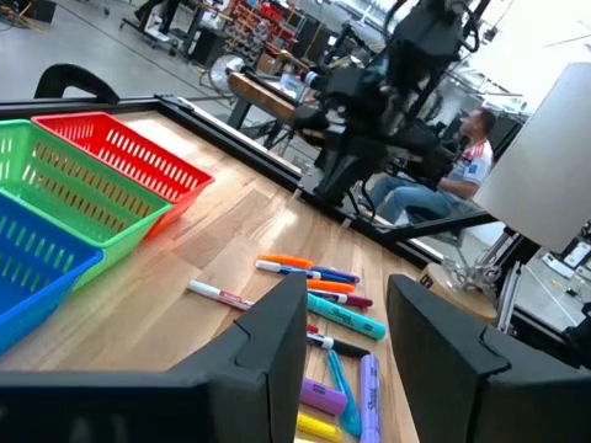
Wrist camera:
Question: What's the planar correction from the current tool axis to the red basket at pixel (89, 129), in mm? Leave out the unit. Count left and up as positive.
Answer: [268, 4]

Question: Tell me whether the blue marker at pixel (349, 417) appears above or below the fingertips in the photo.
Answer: Below.

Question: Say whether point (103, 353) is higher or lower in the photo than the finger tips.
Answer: Lower.

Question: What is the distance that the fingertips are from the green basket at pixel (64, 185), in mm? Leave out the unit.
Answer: 358

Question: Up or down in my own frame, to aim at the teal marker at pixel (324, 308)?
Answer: down

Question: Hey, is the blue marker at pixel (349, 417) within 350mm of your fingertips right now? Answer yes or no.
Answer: Yes.

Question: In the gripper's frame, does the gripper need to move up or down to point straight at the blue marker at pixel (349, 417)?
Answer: down

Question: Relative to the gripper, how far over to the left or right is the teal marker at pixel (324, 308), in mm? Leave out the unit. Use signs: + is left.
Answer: 4

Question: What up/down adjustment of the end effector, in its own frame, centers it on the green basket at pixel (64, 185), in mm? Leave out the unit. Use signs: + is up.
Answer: -35

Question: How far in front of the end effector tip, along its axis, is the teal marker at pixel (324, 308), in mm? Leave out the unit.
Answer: 292

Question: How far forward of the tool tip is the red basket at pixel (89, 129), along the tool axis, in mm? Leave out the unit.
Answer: 356

